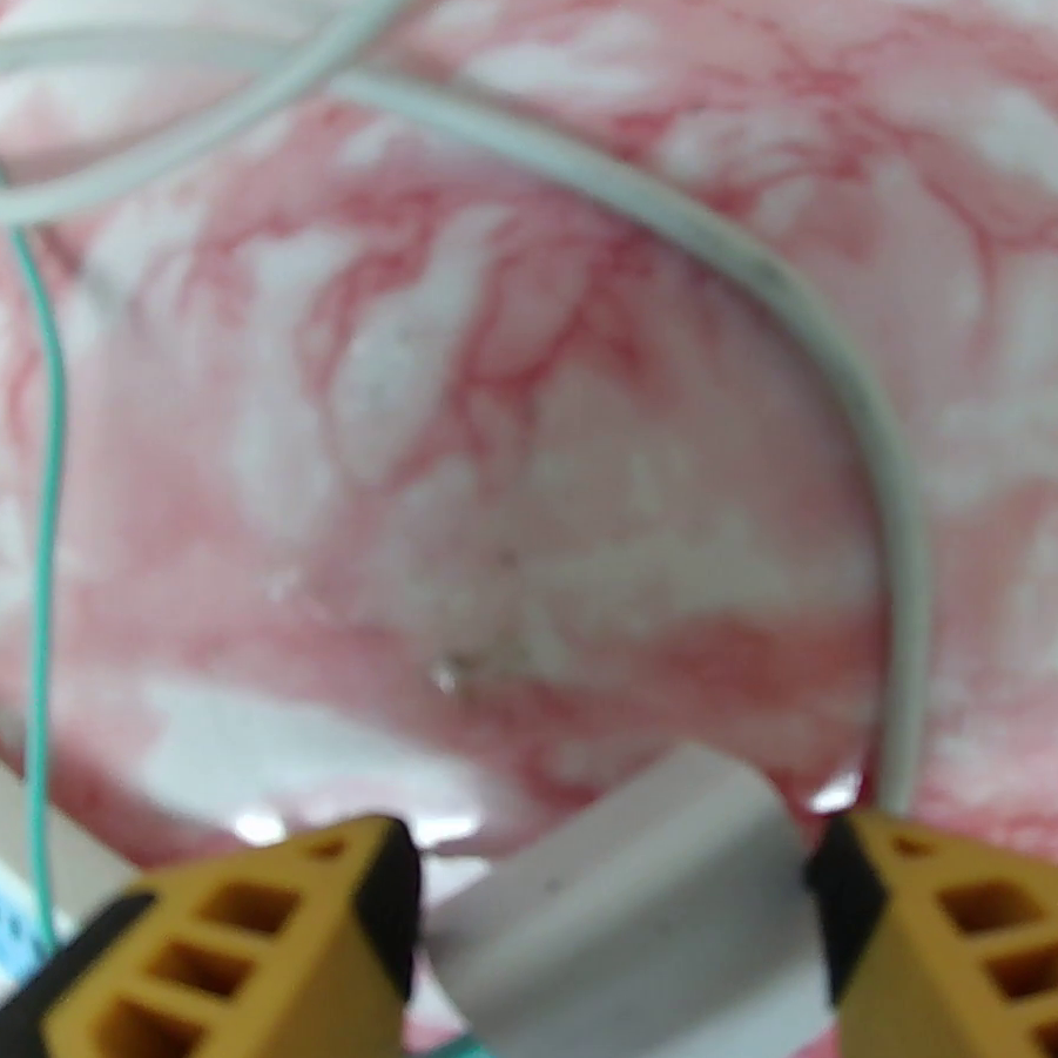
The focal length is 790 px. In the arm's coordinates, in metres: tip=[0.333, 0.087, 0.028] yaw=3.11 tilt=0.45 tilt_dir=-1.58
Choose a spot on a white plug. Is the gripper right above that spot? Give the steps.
White plug: at (639, 963)
Spot straight below the gripper: (639, 867)
Offset right in the picture ≈ 0.000 m
Offset up in the picture ≈ -0.013 m
Picture right, in the arm's axes = (cos(yaw), sin(yaw)) = (cos(3.11), sin(3.11)) = (-1.000, 0.032)
Picture up, in the arm's axes = (-sin(yaw), cos(yaw)) = (-0.032, -1.000)
Move = offset right × picture right + offset up × picture up = 0.000 × (-1.000, 0.032) + (-0.013) × (-0.032, -1.000) = (0.000, 0.013) m
New position = tip + move = (0.333, 0.087) + (0.000, 0.013) = (0.333, 0.100) m
Distance to move = √(0.000² + 0.013²) = 0.013 m
Lined up (within 0.02 m)? 0.013 < 0.02, so yes
